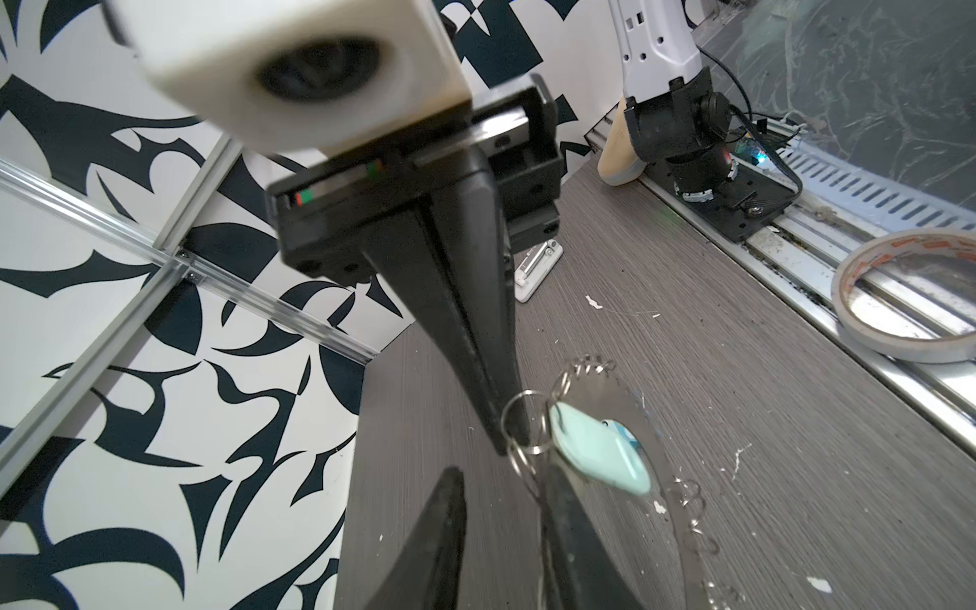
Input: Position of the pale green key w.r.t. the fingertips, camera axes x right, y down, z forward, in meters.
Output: (0.028, -0.007, 0.009)
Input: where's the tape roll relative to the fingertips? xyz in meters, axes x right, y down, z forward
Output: (0.301, -0.082, 0.177)
